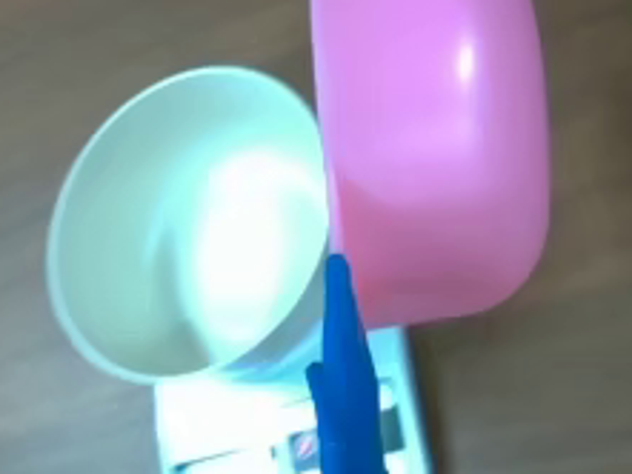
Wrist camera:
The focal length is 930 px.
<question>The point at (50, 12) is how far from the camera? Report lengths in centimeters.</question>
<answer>73.2 centimetres</answer>
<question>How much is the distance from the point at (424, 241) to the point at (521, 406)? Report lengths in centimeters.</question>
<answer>36.0 centimetres</answer>
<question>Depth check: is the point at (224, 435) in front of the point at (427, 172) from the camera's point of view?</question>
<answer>No</answer>
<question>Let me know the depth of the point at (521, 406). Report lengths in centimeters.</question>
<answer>47.0 centimetres</answer>
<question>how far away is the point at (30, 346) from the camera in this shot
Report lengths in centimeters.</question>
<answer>63.3 centimetres</answer>
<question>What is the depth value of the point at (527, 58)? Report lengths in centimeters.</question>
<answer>13.0 centimetres</answer>
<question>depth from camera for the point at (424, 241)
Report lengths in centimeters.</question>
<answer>13.3 centimetres</answer>
